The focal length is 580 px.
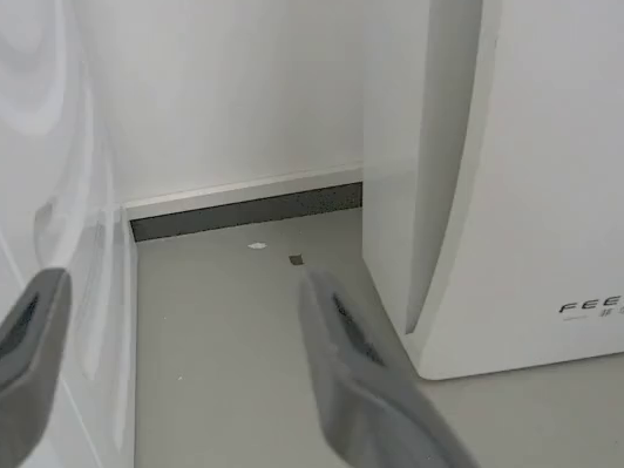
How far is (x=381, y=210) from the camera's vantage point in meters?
0.637

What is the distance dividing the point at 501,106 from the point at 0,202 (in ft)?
1.073

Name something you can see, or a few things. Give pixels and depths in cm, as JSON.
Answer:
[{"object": "white appliance", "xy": [599, 72], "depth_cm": 42.5}]

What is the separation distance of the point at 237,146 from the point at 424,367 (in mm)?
381

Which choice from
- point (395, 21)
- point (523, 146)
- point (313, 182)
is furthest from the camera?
point (313, 182)

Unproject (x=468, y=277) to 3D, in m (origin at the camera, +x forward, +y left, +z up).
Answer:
(0.525, -0.127, -0.037)

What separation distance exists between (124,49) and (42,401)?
0.687 metres

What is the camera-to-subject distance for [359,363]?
3.63 inches

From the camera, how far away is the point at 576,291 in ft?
1.845

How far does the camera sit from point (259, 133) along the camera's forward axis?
79.3 centimetres

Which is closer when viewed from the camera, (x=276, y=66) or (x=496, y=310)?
(x=496, y=310)

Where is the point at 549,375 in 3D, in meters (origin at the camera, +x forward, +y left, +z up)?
(0.642, -0.233, -0.143)

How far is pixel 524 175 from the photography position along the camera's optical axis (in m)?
0.466

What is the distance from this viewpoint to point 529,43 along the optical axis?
0.402 metres

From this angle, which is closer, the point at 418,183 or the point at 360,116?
the point at 418,183

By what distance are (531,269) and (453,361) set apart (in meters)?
0.129

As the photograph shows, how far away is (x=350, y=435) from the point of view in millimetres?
89

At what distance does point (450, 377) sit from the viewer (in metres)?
0.625
